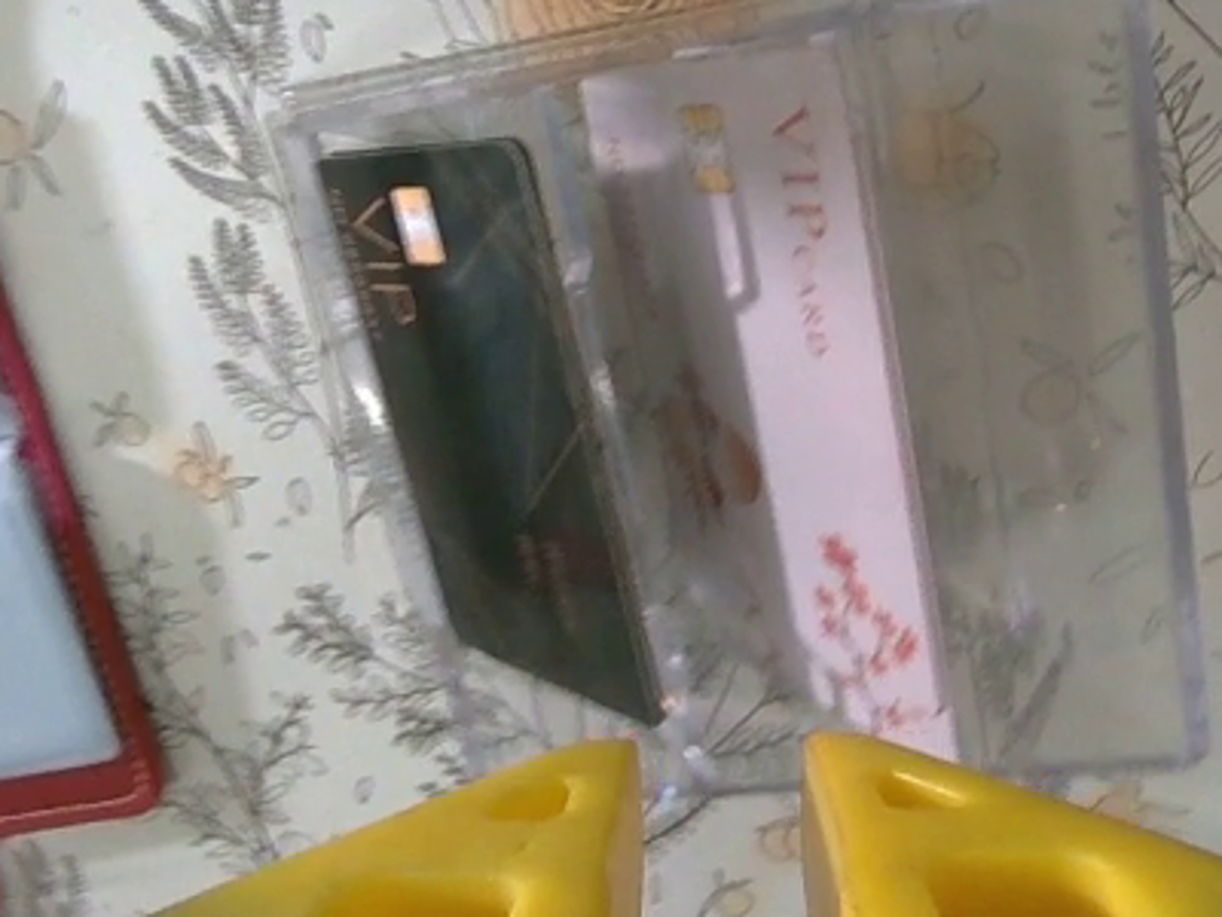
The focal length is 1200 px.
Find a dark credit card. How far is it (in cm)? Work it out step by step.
Position in the image: (502, 432)
Edge pixels: (418, 145), (563, 688)
Span in pixels = √((563 − 418)² + (688 − 145)²) = 562 px
True span ≈ 8.5 cm
Distance = focal length × true span / span in pixels = 1200 × 8.5 / 562 = 18.1 cm
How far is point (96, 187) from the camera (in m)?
0.194
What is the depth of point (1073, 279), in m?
0.200
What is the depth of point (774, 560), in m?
0.167
